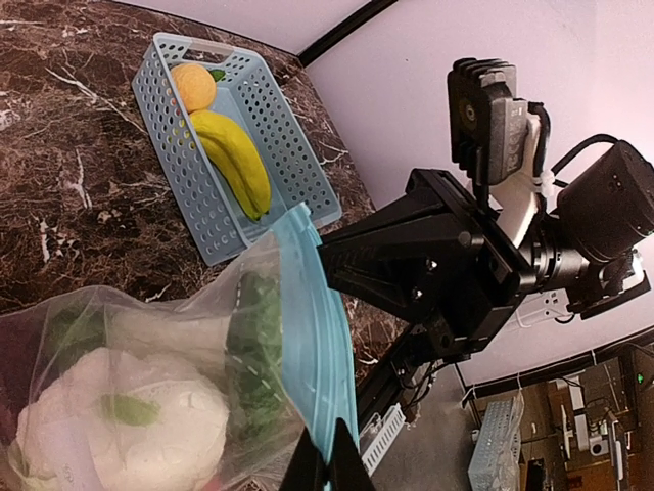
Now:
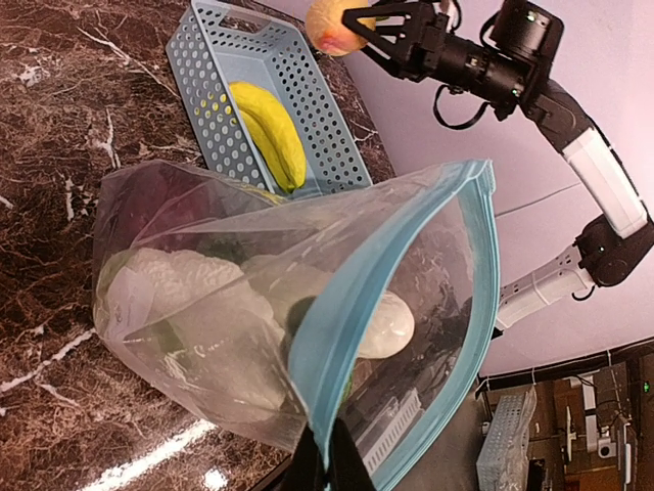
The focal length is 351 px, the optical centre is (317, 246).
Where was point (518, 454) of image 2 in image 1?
[509, 459]
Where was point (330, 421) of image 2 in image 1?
on the gripper
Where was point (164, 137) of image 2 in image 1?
[132, 174]
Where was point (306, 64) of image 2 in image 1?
[270, 92]
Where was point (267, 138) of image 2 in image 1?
[233, 166]
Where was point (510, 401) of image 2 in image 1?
[498, 407]
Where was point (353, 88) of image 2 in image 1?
[321, 109]
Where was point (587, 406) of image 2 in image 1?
[575, 406]
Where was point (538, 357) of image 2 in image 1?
[523, 362]
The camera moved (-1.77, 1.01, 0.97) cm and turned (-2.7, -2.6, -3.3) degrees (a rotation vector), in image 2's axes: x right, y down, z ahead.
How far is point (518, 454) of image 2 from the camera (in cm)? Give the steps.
Same point in image 1: (509, 459)
Lens distortion: too large to triangulate
Estimated depth ≈ 59.5 cm
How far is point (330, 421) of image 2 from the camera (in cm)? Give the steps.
Same point in image 1: it moves with the camera, so can't triangulate
Estimated depth ≈ 7.8 cm
